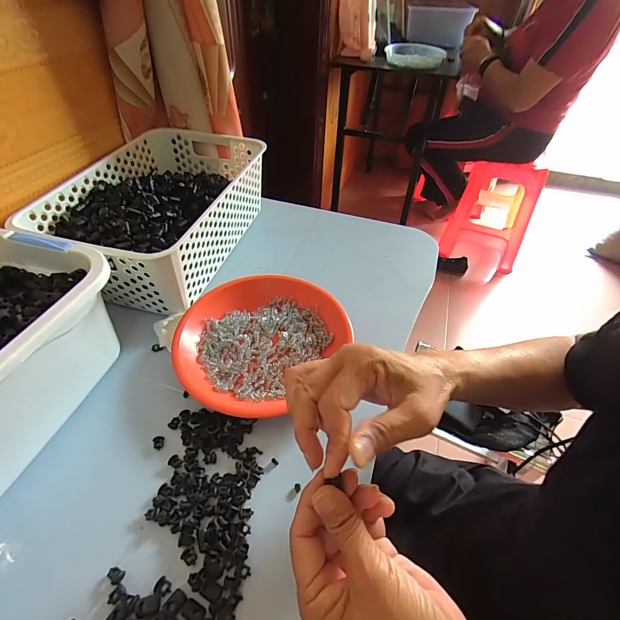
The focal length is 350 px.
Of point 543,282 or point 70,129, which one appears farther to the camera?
point 543,282

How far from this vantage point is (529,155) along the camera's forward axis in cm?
124.1

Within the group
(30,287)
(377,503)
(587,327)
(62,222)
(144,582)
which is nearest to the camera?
(377,503)

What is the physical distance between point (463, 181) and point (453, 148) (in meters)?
0.205

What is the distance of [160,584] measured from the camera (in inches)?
10.13

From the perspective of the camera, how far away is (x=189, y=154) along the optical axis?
0.577 meters

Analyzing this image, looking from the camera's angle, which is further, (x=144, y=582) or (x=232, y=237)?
(x=232, y=237)

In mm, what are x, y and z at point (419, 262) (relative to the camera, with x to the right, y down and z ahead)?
(165, -72, 526)

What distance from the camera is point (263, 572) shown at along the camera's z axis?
0.267 metres

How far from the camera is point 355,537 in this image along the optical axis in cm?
21.3

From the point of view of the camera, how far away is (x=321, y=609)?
207 millimetres

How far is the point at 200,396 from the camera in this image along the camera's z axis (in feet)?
1.125

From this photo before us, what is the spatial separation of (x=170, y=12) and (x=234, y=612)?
0.647m

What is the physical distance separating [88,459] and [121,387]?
78 mm

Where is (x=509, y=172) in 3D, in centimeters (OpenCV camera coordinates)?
(74.1, -51.3, 129.4)

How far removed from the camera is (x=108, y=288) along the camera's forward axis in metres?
0.413

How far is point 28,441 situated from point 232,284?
9.84 inches

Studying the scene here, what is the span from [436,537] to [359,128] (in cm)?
141.4

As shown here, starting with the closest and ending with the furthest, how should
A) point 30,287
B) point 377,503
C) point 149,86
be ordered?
point 377,503 → point 30,287 → point 149,86

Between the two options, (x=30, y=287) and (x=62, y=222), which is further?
(x=62, y=222)

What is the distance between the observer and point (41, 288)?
13.42 inches

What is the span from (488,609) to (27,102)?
0.647m

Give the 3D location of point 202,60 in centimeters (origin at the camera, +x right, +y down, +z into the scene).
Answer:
(-15.5, -35.8, 49.2)
